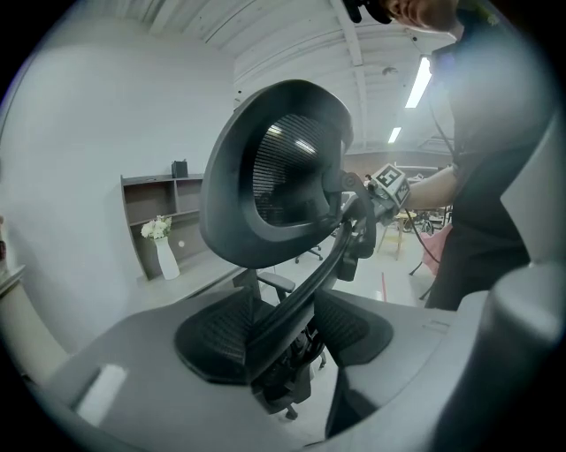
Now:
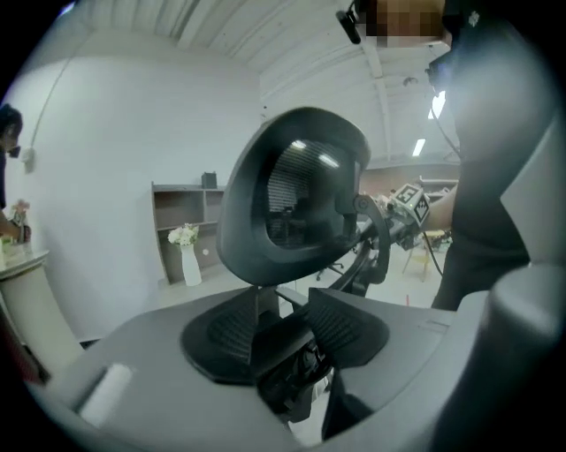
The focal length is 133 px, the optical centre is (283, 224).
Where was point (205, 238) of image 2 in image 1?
[179, 230]
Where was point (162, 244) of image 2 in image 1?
[136, 239]
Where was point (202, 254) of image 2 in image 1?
[177, 246]
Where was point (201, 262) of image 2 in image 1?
[177, 255]
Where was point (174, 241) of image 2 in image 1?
[148, 235]
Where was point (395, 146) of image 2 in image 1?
[371, 133]
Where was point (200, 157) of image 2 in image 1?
[169, 145]
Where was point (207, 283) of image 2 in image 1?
[186, 276]
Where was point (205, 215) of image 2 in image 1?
[177, 206]
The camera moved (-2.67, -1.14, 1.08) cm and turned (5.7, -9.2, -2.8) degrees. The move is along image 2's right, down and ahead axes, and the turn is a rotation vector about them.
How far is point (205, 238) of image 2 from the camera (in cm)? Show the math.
In image 1: (179, 230)
Lens distortion: too large to triangulate
Depth by eye ≈ 93.4 cm
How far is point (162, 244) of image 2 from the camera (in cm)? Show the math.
In image 1: (136, 239)
Lens distortion: too large to triangulate
Depth by eye ≈ 66.2 cm
